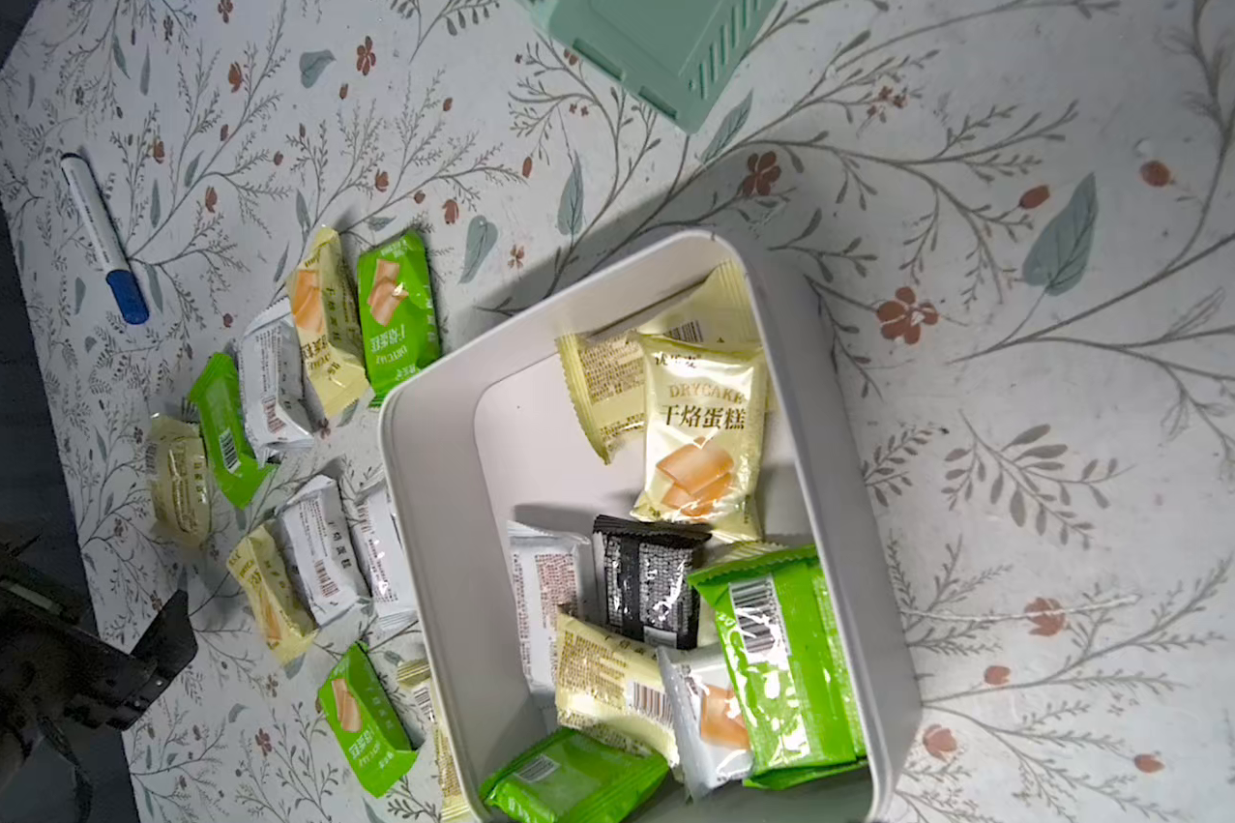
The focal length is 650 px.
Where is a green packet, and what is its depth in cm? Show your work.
Pixel: (764, 591)
Opposite edges: (749, 549), (813, 779)
Apparent size = sqrt((813 - 749)**2 + (779 - 549)**2) = 239 px
Physical size ~ 7.5 cm
Depth = focal length * physical size / apparent size = 650 * 7.5 / 239 = 20.4 cm
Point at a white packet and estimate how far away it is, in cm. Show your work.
Pixel: (275, 410)
Opposite edges: (259, 316), (283, 445)
Apparent size = sqrt((283 - 259)**2 + (445 - 316)**2) = 131 px
Physical size ~ 7.7 cm
Depth = focal length * physical size / apparent size = 650 * 7.7 / 131 = 38.2 cm
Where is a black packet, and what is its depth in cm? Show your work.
Pixel: (649, 551)
Opposite edges: (641, 641), (653, 522)
Apparent size = sqrt((653 - 641)**2 + (641 - 522)**2) = 120 px
Physical size ~ 4.8 cm
Depth = focal length * physical size / apparent size = 650 * 4.8 / 120 = 26.0 cm
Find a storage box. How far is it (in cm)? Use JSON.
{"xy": [487, 455], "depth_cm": 33.2}
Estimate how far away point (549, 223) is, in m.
0.30
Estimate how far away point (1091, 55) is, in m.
0.20
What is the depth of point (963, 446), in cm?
22.4
